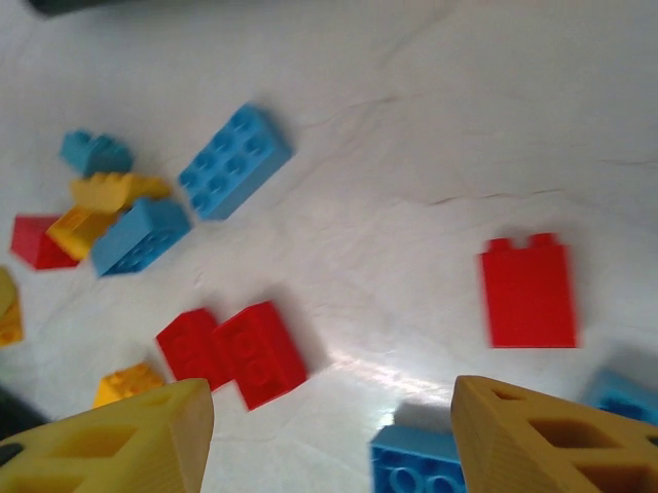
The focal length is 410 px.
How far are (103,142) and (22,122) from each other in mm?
149

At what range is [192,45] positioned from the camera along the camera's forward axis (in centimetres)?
24.8

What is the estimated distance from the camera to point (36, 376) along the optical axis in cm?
36.5

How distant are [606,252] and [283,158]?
0.151 metres

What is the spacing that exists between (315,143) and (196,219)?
0.311 ft

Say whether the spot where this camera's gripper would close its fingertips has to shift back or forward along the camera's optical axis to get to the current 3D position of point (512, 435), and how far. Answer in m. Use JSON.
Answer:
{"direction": "back", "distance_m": 0.028}

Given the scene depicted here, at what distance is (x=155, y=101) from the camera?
267 mm

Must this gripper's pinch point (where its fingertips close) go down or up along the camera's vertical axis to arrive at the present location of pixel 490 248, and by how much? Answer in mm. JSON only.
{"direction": "up", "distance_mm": 35}

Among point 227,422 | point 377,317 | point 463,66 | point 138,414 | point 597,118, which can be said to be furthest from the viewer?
point 227,422

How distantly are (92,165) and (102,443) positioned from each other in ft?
0.770

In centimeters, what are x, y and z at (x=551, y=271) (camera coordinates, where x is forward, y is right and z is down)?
(14.8, 8.4, 0.9)

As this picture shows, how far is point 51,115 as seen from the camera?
328 millimetres

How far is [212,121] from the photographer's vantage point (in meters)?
0.244

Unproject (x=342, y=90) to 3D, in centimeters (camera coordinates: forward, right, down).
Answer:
(20.1, 0.9, -7.8)

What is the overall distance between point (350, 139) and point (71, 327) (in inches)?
11.24

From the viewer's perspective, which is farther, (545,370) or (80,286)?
(80,286)

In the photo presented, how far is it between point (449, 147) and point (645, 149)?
70 mm

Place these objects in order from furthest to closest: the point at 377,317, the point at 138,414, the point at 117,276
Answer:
the point at 117,276
the point at 377,317
the point at 138,414

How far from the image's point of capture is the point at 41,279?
35.1 centimetres

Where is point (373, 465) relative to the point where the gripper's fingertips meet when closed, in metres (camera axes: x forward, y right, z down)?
(0.086, 0.021, 0.062)

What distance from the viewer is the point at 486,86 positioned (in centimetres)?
16.9

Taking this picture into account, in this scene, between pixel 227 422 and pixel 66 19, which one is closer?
pixel 227 422

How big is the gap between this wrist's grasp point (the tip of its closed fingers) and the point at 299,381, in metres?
0.122

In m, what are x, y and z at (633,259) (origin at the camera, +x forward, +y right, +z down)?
(0.148, 0.115, 0.004)

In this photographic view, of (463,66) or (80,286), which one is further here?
(80,286)

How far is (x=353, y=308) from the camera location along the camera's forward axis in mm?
205

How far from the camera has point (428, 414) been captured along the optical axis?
0.623 feet
